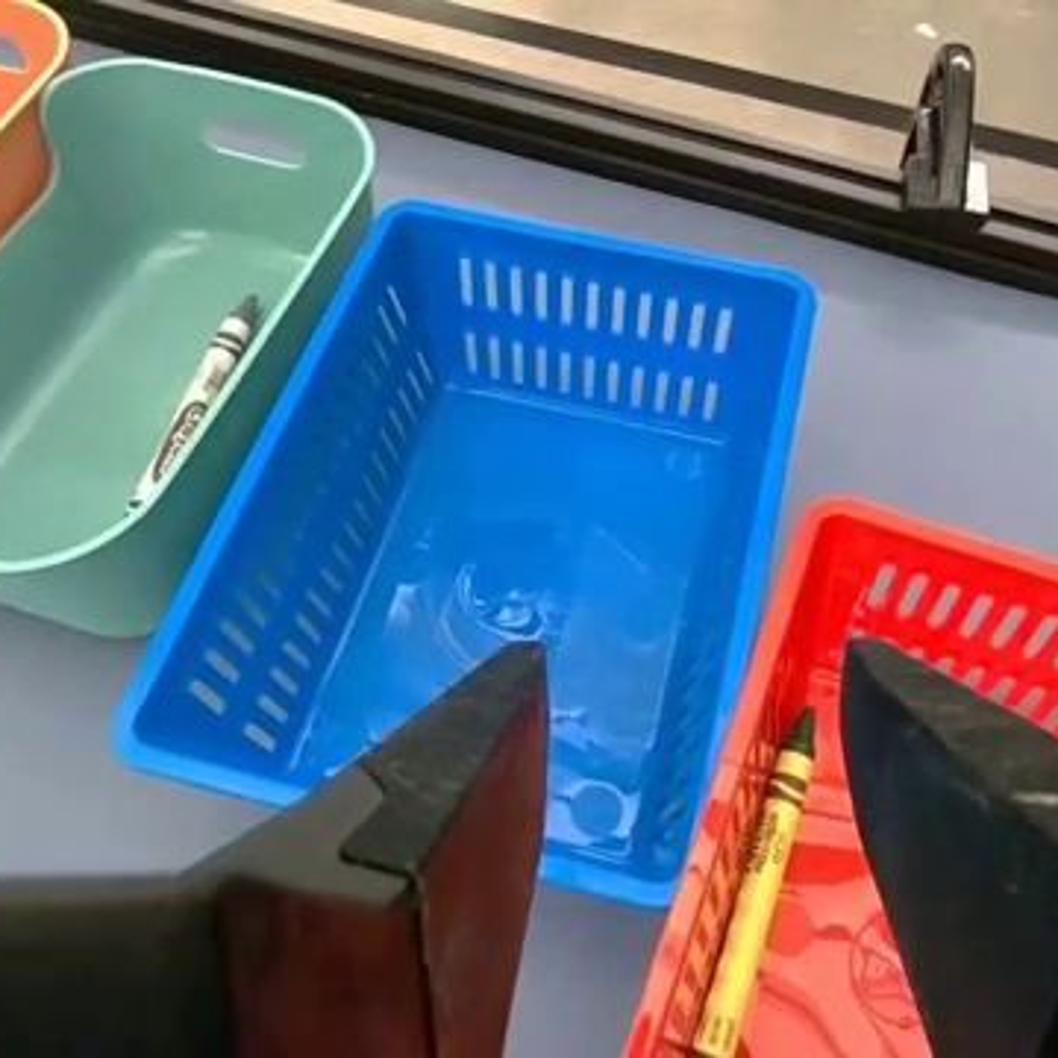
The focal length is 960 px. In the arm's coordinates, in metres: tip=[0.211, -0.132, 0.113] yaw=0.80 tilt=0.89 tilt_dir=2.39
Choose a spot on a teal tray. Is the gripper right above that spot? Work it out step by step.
Teal tray: pixel (201, 207)
Where the gripper would land: (687, 826)
Gap right in the picture ≈ -0.144 m
Gap up in the picture ≈ 0.197 m
Picture right, in the arm's axes = (cos(yaw), sin(yaw)) = (cos(0.80), sin(0.80)) = (0.697, 0.717)
Picture up, in the arm's axes = (-sin(yaw), cos(yaw)) = (-0.717, 0.697)
Move = gap right * picture right + gap up * picture up = -0.144 * (0.697, 0.717) + 0.197 * (-0.717, 0.697) = (-0.242, 0.034) m
Goal = tip + move = (0.211, -0.132) + (-0.242, 0.034) = (-0.031, -0.098) m
Length of the move = sqrt((-0.242)^2 + 0.034^2) = 0.244 m
Lined up (within 0.02 m)? 0.244 >= 0.02, so no
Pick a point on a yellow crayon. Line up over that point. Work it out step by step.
Yellow crayon: pixel (730, 985)
Where the gripper would land: (687, 826)
Gap right in the picture ≈ 0.010 m
Gap up in the picture ≈ -0.023 m
Picture right, in the arm's axes = (cos(yaw), sin(yaw)) = (cos(0.80), sin(0.80)) = (0.697, 0.717)
Picture up, in the arm's axes = (-sin(yaw), cos(yaw)) = (-0.717, 0.697)
Move = gap right * picture right + gap up * picture up = 0.010 * (0.697, 0.717) + (-0.023) * (-0.717, 0.697) = (0.023, -0.009) m
Goal = tip + move = (0.211, -0.132) + (0.023, -0.009) = (0.234, -0.141) m
Length of the move = sqrt(0.023^2 + (-0.009)^2) = 0.025 m
Lined up before the move (within 0.02 m)? 0.025 >= 0.02, so no
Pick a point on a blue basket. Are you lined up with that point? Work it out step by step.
Blue basket: pixel (509, 483)
Where the gripper would land: (687, 826)
Gap right in the picture ≈ -0.044 m
Gap up in the picture ≈ 0.106 m
Picture right, in the arm's axes = (cos(yaw), sin(yaw)) = (cos(0.80), sin(0.80)) = (0.697, 0.717)
Picture up, in the arm's axes = (-sin(yaw), cos(yaw)) = (-0.717, 0.697)
Move = gap right * picture right + gap up * picture up = -0.044 * (0.697, 0.717) + 0.106 * (-0.717, 0.697) = (-0.107, 0.042) m
Goal = tip + move = (0.211, -0.132) + (-0.107, 0.042) = (0.104, -0.090) m
Length of the move = sqrt((-0.107)^2 + 0.042^2) = 0.115 m
Lined up (within 0.02 m)? 0.115 >= 0.02, so no
